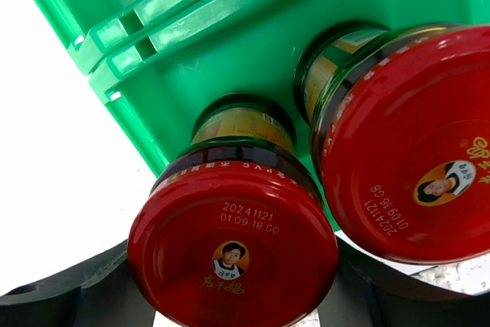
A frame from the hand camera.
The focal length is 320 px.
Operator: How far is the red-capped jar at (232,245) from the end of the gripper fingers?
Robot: 5 cm
